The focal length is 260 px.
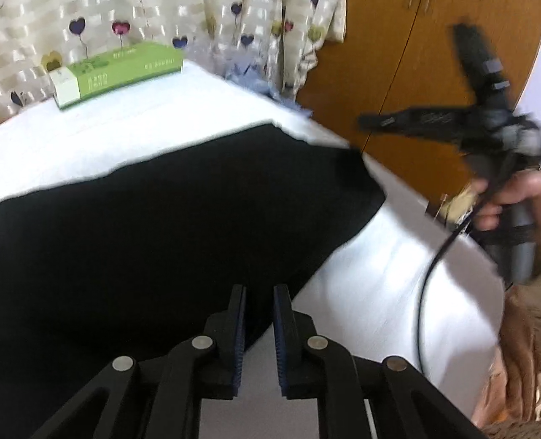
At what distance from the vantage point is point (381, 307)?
17.9 cm

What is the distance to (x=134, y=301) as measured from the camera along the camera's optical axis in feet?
0.436

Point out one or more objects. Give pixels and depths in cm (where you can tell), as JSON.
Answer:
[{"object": "black pants", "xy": [143, 239], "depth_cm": 16.3}, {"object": "green box", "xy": [118, 72], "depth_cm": 31.9}, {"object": "white table", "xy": [380, 293], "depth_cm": 18.6}, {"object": "wooden wardrobe", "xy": [430, 20]}]

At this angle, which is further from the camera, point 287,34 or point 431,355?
point 287,34

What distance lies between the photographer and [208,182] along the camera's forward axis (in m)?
0.211

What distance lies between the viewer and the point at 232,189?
211mm

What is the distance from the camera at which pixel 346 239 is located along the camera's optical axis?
21.1cm

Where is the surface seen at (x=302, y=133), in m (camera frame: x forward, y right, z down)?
(0.318, 0.041, -0.110)

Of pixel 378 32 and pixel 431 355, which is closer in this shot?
pixel 431 355

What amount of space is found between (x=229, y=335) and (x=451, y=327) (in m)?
0.209

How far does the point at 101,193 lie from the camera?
0.585 feet

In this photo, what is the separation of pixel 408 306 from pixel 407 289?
0.016 meters

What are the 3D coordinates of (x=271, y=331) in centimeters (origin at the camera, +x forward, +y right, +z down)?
(15.3, 0.1, 7.1)

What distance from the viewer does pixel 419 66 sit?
0.613 metres

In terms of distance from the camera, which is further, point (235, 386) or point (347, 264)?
point (347, 264)

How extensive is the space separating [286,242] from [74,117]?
1.124 ft

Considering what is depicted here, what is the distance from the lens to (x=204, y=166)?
0.225 metres

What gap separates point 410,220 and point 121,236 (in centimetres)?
27.3
